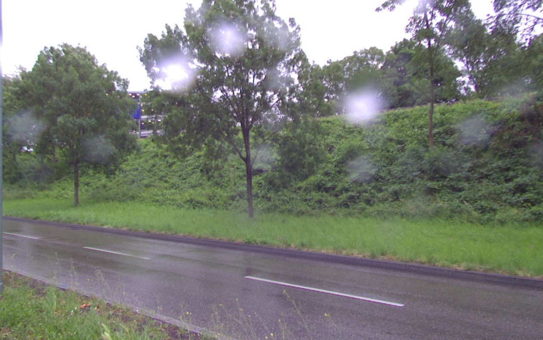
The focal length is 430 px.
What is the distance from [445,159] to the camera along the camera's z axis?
18583 mm

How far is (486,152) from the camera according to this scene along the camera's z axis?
63.5ft

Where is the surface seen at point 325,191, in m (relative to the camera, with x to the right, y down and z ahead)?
(2.60, 1.02, 21.18)

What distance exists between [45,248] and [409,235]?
33.6 ft

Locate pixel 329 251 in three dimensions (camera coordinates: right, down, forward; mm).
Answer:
(1410, 1932, 10593)

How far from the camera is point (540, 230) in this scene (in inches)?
492

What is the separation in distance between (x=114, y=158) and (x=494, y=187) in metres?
19.0

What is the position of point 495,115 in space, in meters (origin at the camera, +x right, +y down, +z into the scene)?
(10.98, -2.58, 21.79)

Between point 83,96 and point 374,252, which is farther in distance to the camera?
point 83,96

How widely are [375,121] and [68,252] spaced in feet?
64.4

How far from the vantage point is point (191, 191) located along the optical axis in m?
26.6

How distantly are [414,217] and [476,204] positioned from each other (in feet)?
6.93

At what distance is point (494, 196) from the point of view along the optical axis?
1640 centimetres

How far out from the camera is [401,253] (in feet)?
32.9

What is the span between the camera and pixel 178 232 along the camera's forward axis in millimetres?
14201

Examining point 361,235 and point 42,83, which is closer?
point 361,235

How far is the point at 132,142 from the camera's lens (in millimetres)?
27802

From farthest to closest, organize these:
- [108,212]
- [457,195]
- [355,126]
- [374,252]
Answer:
[355,126], [108,212], [457,195], [374,252]

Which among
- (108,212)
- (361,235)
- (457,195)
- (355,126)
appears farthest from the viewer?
(355,126)

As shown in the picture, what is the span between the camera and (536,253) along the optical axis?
29.8ft

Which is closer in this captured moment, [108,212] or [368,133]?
[108,212]

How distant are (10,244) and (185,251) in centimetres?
517

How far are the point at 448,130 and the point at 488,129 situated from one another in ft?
6.10
